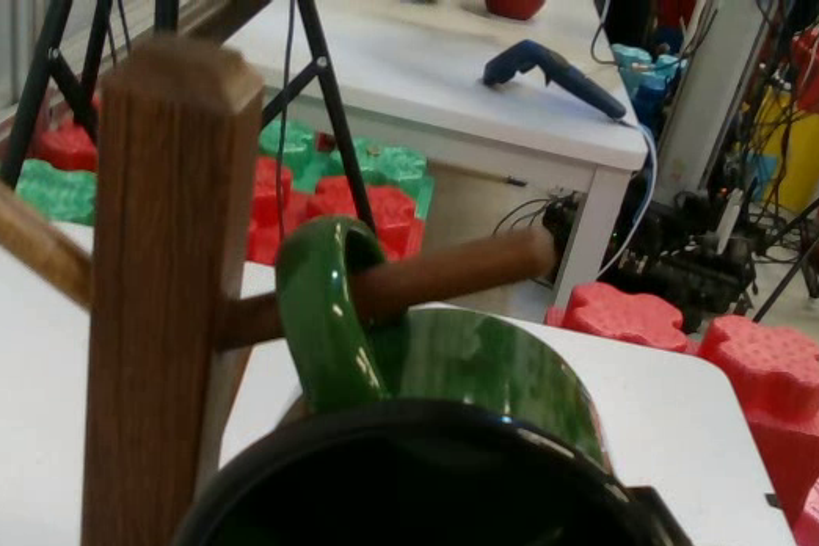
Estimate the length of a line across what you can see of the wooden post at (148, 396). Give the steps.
True span: about 2.8 cm
Opposite edges: (88, 392), (229, 402)
Span in the image = sqrt((229 - 88)^2 + (402 - 392)^2) = 141 px
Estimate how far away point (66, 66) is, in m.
0.818
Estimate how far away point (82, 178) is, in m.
0.976
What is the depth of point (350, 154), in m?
0.956
